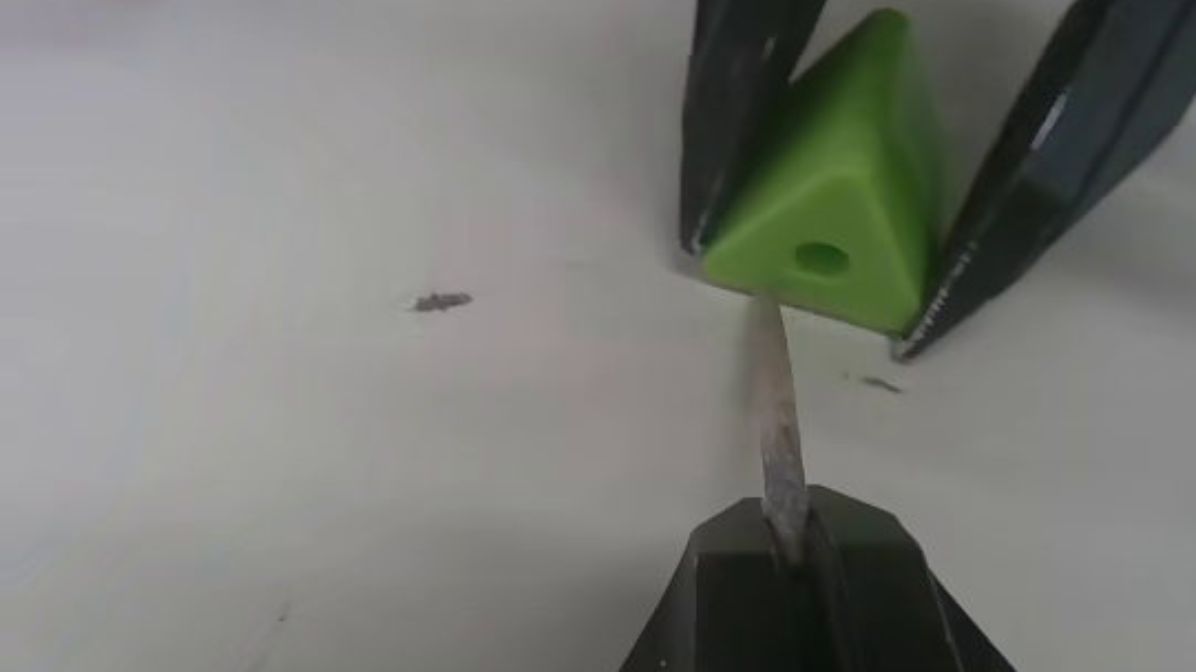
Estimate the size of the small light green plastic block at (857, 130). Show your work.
Real size ~ 4.0 cm
Edges: (804, 307), (893, 12)
Size in pixels = sqrt((893 - 804)**2 + (307 - 12)**2) = 308 px
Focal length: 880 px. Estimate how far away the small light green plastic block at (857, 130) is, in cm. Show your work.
Depth = focal length * real size / size in pixels = 880 * 4.0 / 308 = 11.4 cm
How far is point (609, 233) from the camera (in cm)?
12.6
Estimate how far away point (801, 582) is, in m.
0.081
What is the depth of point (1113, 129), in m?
0.102
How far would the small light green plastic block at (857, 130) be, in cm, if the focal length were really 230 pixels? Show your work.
Depth = focal length * real size / size in pixels = 230 * 4.0 / 308 = 3.0 cm
